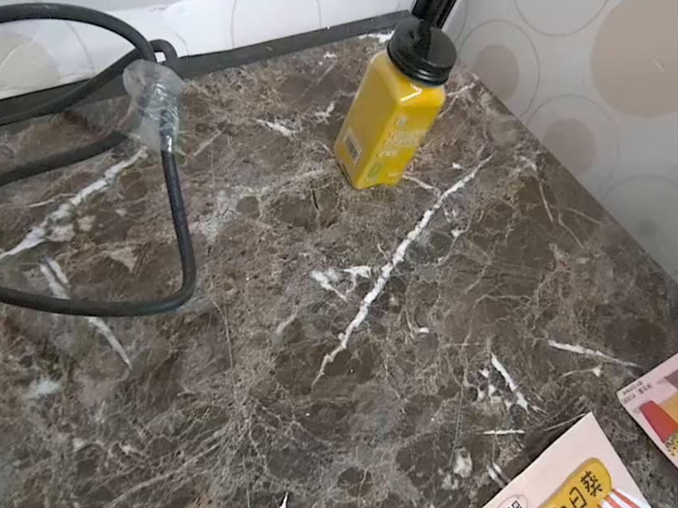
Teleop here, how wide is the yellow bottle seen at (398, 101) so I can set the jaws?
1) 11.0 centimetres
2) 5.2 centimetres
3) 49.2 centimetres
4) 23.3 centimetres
2
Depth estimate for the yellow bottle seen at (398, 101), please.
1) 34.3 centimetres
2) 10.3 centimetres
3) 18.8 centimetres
1
